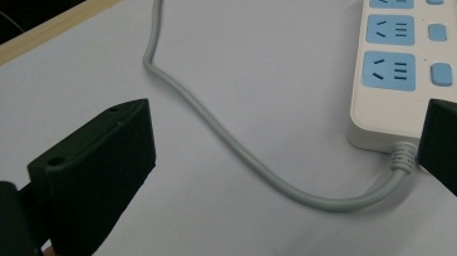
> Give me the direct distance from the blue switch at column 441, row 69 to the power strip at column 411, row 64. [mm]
19 millimetres
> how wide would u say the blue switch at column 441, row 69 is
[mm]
12 millimetres
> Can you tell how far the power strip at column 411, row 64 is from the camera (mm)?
189 millimetres
